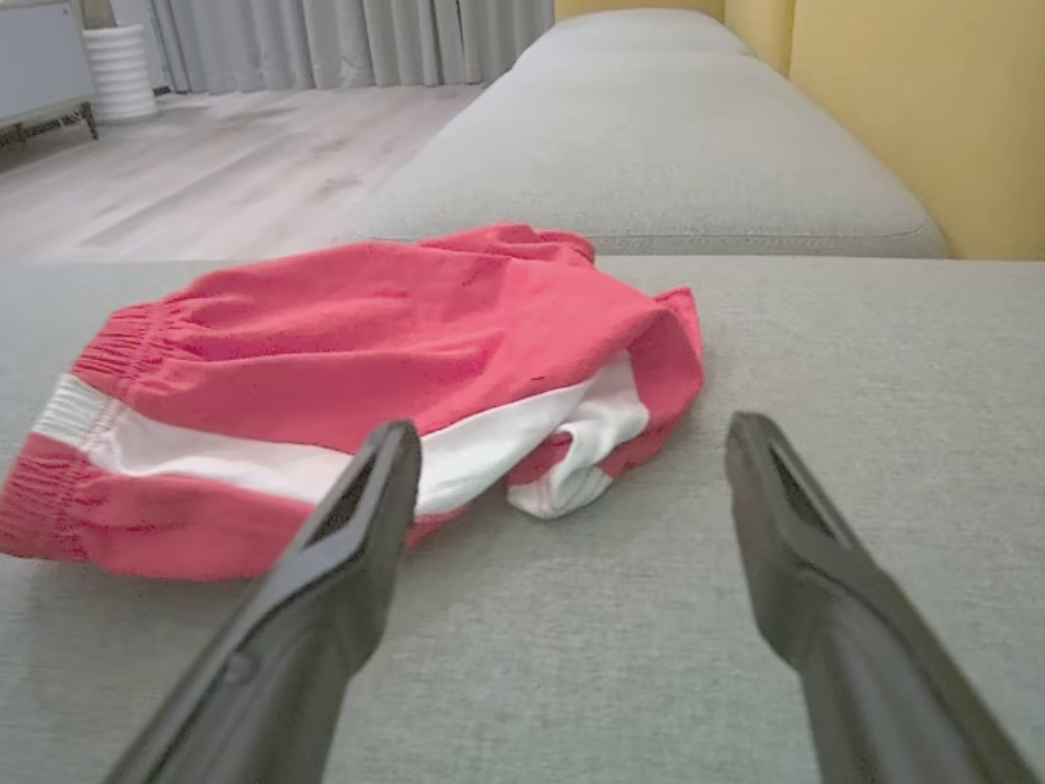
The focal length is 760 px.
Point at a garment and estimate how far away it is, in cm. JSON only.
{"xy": [469, 331], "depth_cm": 30.0}
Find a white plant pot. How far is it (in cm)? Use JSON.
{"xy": [114, 48], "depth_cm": 299.5}
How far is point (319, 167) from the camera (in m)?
2.334
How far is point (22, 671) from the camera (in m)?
0.213
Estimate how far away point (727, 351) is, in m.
0.342
